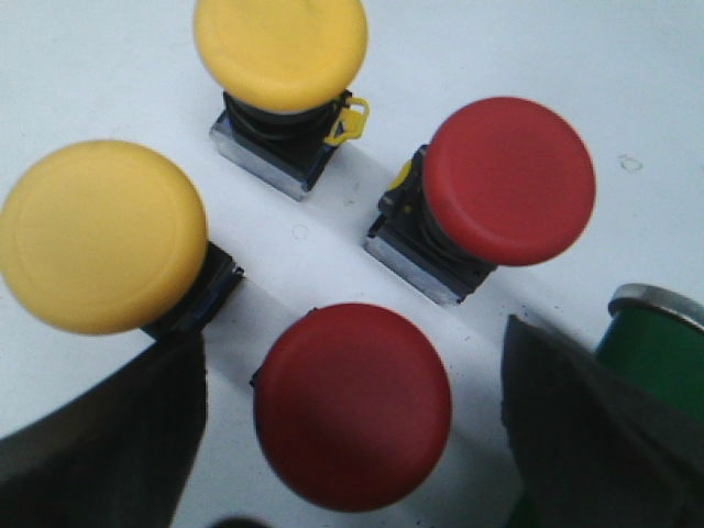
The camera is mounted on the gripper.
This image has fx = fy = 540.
Tell me which of the spot at pixel (598,79) and the spot at pixel (272,386) sits nearer to the lens. The spot at pixel (272,386).
What is the distance between the camera and the spot at pixel (642,54) (m)? 0.221 m.
what is distance between the spot at pixel (393,217) and the spot at pixel (598,79)
Use m. 0.121 m.
The spot at pixel (243,68) or the spot at pixel (393,217): which one is farther away from the camera? The spot at pixel (393,217).
How far away from the viewer does the spot at pixel (248,487) sit (m)? 0.166 m.
Depth estimate for the spot at pixel (633,294), please. Use m. 0.129 m.
